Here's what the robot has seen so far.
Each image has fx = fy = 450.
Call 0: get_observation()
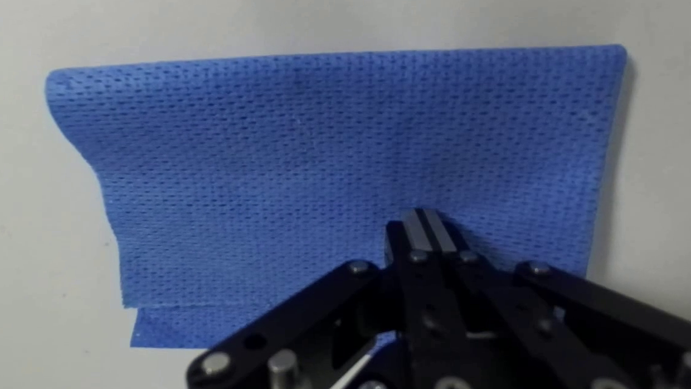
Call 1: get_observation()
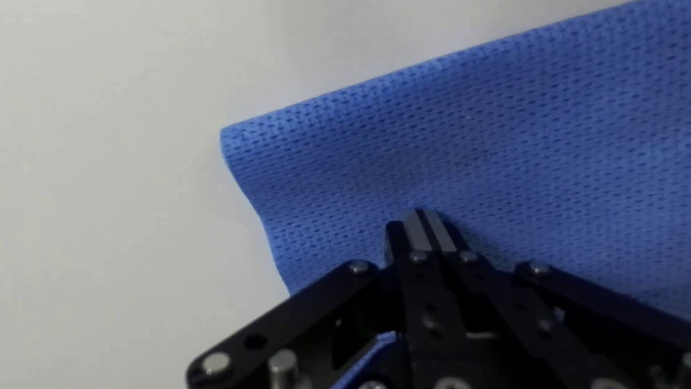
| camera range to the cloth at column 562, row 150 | 16 cm |
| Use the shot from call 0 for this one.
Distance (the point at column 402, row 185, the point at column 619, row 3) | 9 cm |
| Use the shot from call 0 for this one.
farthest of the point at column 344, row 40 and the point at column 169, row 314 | the point at column 169, row 314 |
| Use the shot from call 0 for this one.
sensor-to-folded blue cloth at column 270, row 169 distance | 17 cm |
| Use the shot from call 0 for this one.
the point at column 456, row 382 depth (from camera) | 7 cm |
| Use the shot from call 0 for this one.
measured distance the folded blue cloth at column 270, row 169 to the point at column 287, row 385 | 10 cm |
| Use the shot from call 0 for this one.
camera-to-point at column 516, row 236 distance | 17 cm |
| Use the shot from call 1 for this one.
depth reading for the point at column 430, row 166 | 16 cm |
